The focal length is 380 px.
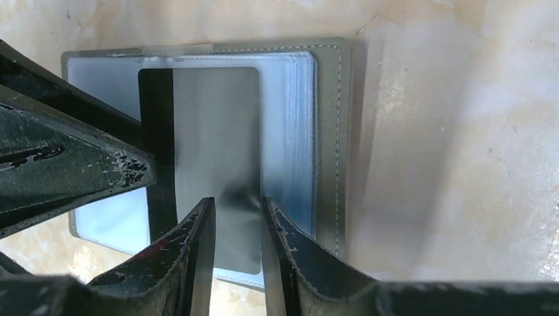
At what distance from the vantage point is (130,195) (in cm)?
17.3

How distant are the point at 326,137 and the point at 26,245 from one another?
23.4 centimetres

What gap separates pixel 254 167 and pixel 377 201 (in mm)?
47

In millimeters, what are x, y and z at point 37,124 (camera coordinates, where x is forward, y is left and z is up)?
(120, 82, 11)

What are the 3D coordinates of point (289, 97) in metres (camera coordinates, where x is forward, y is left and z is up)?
(0.136, -0.003, 0.022)

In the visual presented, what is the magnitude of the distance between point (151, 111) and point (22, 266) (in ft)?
0.62

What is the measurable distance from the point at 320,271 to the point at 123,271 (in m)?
0.04

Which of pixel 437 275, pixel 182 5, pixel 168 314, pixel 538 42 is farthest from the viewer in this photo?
pixel 182 5

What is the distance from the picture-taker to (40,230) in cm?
23.8

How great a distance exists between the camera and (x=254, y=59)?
13.7 cm

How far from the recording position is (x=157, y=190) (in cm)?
16.5

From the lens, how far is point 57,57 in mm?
204

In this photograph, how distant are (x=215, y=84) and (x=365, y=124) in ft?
0.19

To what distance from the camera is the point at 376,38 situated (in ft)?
0.42

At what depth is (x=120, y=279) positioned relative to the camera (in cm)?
6.9

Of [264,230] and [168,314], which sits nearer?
[168,314]

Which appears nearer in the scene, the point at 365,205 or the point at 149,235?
the point at 365,205

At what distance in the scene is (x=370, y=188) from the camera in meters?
0.14

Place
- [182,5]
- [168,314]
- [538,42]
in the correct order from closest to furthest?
[168,314]
[538,42]
[182,5]

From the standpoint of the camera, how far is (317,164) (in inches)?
5.41

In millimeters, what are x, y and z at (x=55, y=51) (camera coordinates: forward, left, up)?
(204, 128, 61)

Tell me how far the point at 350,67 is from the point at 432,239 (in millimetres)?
65

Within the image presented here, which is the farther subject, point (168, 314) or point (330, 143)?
point (330, 143)
